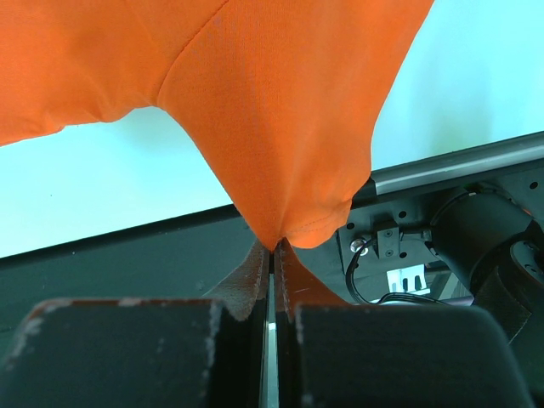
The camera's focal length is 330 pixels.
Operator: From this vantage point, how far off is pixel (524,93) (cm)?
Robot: roughly 22.4 cm
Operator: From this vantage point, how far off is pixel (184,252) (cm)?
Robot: roughly 26.2 cm
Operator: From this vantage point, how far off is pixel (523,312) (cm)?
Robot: roughly 15.1 cm
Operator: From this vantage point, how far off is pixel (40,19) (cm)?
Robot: roughly 17.4 cm
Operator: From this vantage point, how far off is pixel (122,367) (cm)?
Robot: roughly 3.0 cm
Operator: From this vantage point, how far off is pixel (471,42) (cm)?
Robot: roughly 20.5 cm
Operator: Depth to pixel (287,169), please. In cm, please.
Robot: roughly 16.2 cm
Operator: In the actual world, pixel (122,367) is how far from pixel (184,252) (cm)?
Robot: roughly 24.0 cm
